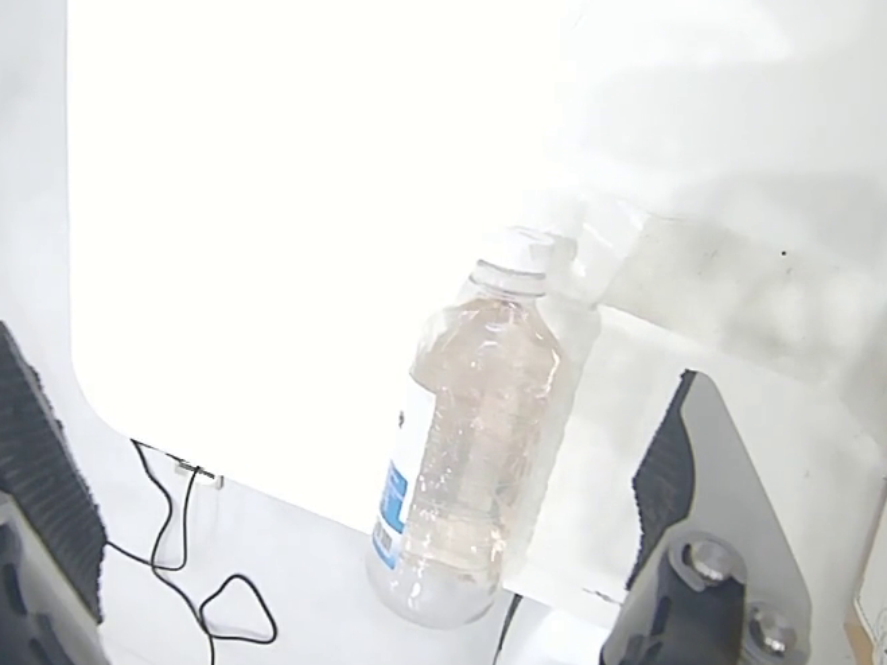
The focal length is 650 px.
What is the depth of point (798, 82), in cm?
23.0
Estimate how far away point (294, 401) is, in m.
0.362
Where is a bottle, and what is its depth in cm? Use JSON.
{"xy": [473, 416], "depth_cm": 27.1}
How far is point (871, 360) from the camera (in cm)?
24.6
